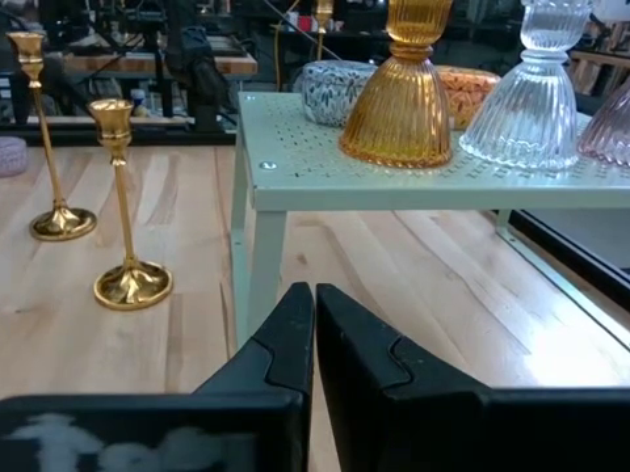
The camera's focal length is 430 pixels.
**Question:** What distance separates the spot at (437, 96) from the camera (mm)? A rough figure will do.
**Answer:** Roughly 244 millimetres.

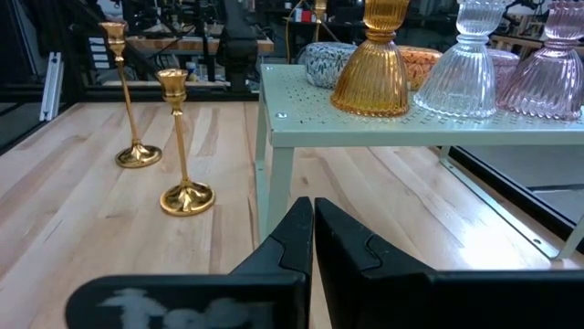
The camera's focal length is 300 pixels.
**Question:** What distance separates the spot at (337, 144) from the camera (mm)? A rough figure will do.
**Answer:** Roughly 212 millimetres.

